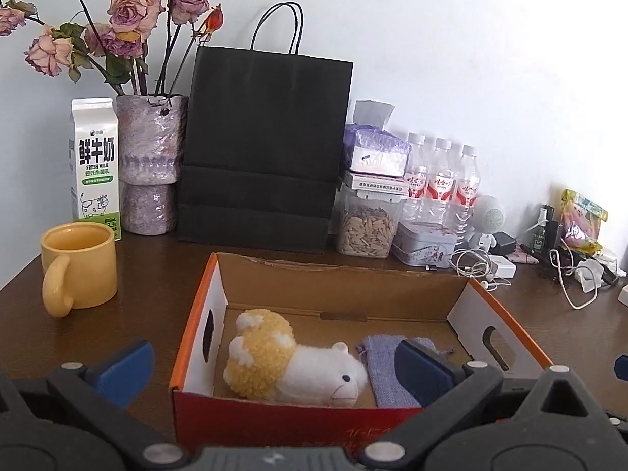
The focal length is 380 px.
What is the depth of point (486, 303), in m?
0.401
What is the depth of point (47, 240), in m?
0.403
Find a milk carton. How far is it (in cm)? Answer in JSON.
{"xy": [92, 149], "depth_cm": 52.2}
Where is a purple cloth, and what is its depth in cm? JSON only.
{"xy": [377, 349], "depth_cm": 38.6}
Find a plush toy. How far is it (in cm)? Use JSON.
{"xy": [267, 367], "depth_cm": 28.9}
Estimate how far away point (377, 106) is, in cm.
58.7
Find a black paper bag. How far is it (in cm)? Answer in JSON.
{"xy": [267, 115], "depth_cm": 57.7}
